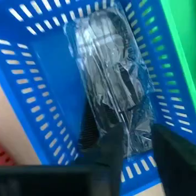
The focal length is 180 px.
Side of the blue tray located at (26, 81) with respect to the end effector: left or right?
A. right B. left
B. left
From the gripper's perspective, how far above or below its aim is the blue tray located at (26, 81)?
A. down by 2 cm B. up by 2 cm
B. up by 2 cm
